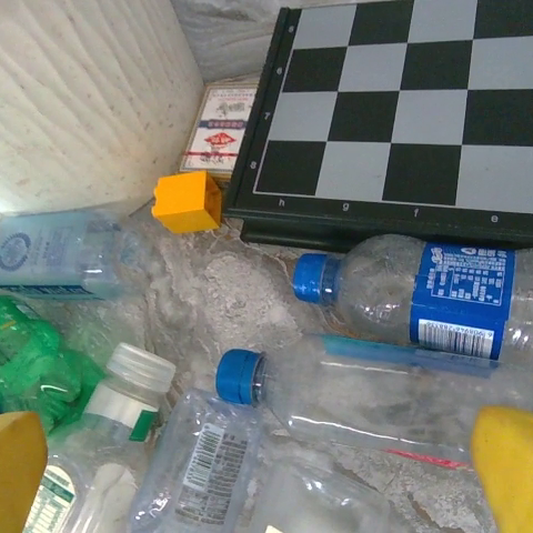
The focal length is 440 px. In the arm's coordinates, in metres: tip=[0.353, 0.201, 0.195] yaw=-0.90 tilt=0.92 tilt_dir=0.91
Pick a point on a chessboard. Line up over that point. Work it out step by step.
Chessboard: pixel (432, 119)
Going straight down, the gripper lands at: (352, 452)
Gap right in the image ≈ 0.073 m
Gap up in the image ≈ 0.182 m
Image right, in the arm's axes = (cos(yaw), sin(yaw)) = (cos(-0.90), sin(-0.90)) = (0.622, -0.783)
Image up, in the arm's axes = (-sin(yaw), cos(yaw)) = (0.783, 0.622)
Move = gap right * image right + gap up * image up = 0.073 * (0.622, -0.783) + 0.182 * (0.783, 0.622) = (0.188, 0.056) m
New position = tip + move = (0.353, 0.201) + (0.188, 0.056) = (0.541, 0.257) m
Length of the move = sqrt(0.188^2 + 0.056^2) = 0.196 m
Already lined up (within 0.02 m)? 0.196 >= 0.02, so no
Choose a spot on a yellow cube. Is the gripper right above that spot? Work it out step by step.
Yellow cube: pixel (188, 199)
Going straight down, the gripper lands at: (352, 452)
Gap right in the image ≈ -0.091 m
Gap up in the image ≈ 0.165 m
Image right, in the arm's axes = (cos(yaw), sin(yaw)) = (cos(-0.90), sin(-0.90)) = (0.622, -0.783)
Image up, in the arm's axes = (-sin(yaw), cos(yaw)) = (0.783, 0.622)
Move = gap right * image right + gap up * image up = -0.091 * (0.622, -0.783) + 0.165 * (0.783, 0.622) = (0.073, 0.174) m
New position = tip + move = (0.353, 0.201) + (0.073, 0.174) = (0.426, 0.375) m
Length of the move = sqrt(0.073^2 + 0.174^2) = 0.189 m
Lined up (within 0.02 m)? 0.189 >= 0.02, so no
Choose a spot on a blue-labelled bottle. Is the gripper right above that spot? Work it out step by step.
Blue-labelled bottle: pixel (528, 308)
Going straight down, the gripper lands at: (352, 452)
Gap right in the image ≈ 0.090 m
Gap up in the image ≈ 0.055 m
Image right, in the arm's axes = (cos(yaw), sin(yaw)) = (cos(-0.90), sin(-0.90)) = (0.622, -0.783)
Image up, in the arm's axes = (-sin(yaw), cos(yaw)) = (0.783, 0.622)
Move = gap right * image right + gap up * image up = 0.090 * (0.622, -0.783) + 0.055 * (0.783, 0.622) = (0.099, -0.036) m
New position = tip + move = (0.353, 0.201) + (0.099, -0.036) = (0.452, 0.165) m
Length of the move = sqrt(0.099^2 + (-0.036)^2) = 0.105 m
Lined up (within 0.02 m)? 0.105 >= 0.02, so no
